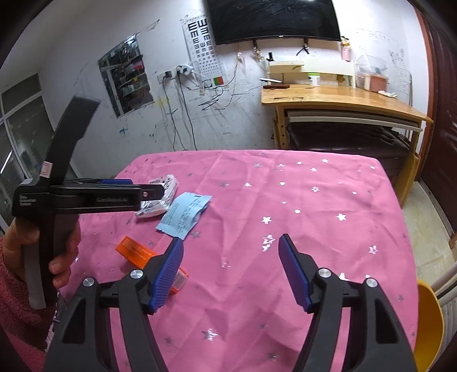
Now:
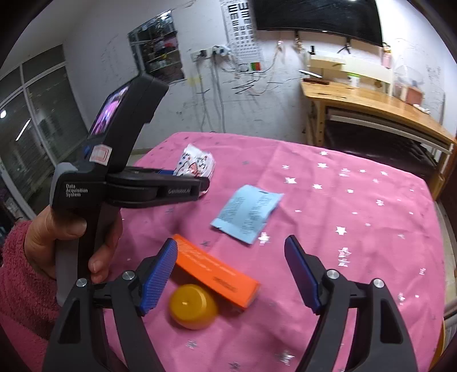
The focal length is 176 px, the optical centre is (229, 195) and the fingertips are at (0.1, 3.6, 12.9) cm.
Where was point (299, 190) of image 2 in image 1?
[230, 190]
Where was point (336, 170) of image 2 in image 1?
[270, 167]
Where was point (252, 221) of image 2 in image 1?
[184, 221]
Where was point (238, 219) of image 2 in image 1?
[174, 221]
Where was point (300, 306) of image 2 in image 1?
[223, 289]
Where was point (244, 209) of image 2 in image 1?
[179, 212]
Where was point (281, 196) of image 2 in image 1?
[211, 197]
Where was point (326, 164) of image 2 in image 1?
[260, 163]
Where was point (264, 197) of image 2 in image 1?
[196, 200]
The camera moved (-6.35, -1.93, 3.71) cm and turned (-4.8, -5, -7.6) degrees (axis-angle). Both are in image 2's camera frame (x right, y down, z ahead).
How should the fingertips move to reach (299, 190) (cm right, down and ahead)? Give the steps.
In image 1: (230, 190)
Lens distortion: too large to triangulate
Depth ≈ 21.2 cm
Right of the camera ≈ 9.0 cm
Down from the camera ≈ -0.6 cm
From the fingertips = (right, down, depth) - fingertips = (9.0, -0.6, 21.2) - (0.1, 3.6, 12.9) = (8.9, -4.2, 8.3) cm
Between the fingers? no
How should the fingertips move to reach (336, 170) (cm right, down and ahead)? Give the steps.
In image 1: (270, 167)
Lens distortion: too large to triangulate
Depth ≈ 22.7 cm
Right of the camera ≈ 16.1 cm
Down from the camera ≈ -3.7 cm
From the fingertips = (right, down, depth) - fingertips = (16.1, -3.7, 22.7) - (0.1, 3.6, 12.9) = (16.0, -7.3, 9.8) cm
Between the fingers? no
